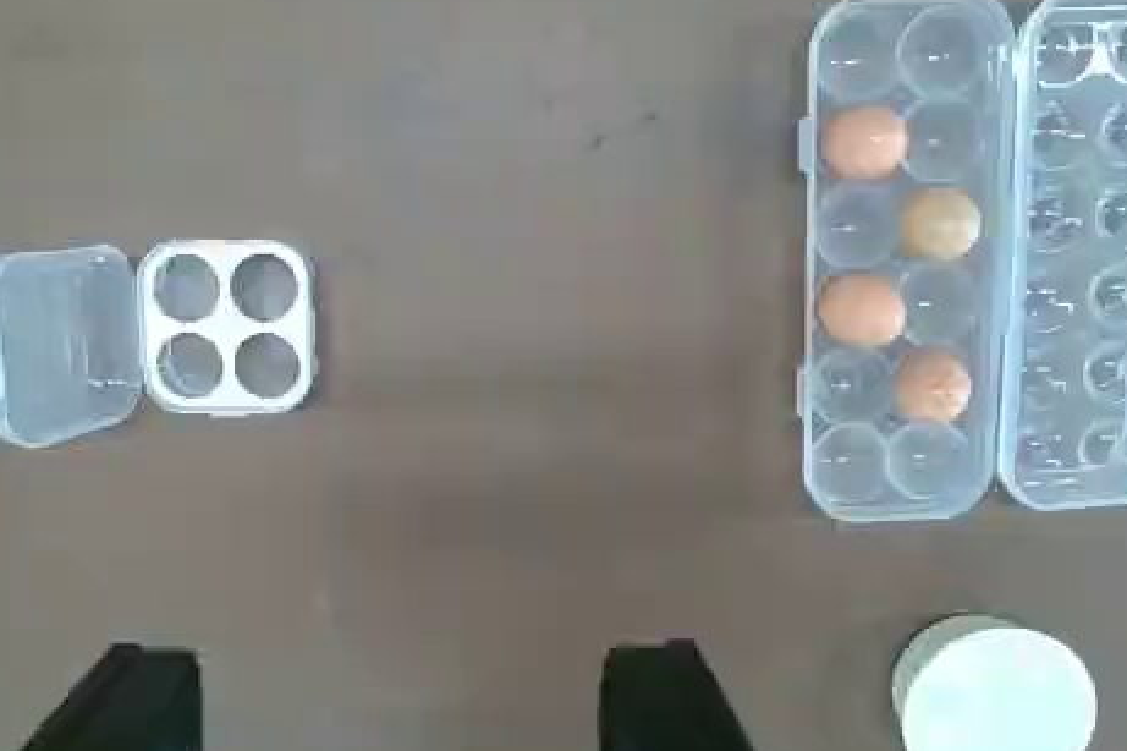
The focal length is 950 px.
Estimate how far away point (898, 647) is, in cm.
61.1
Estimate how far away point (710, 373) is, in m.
0.579
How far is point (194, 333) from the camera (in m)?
0.559
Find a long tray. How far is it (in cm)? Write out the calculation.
Position in the image: (903, 258)
Edges: (1019, 33), (1019, 500)
Size in pixels = 500 - 33 = 467 px
Physical size ≈ 26.5 cm
Distance = focal length * physical size / size in pixels = 950 * 26.5 / 467 = 53.9 cm
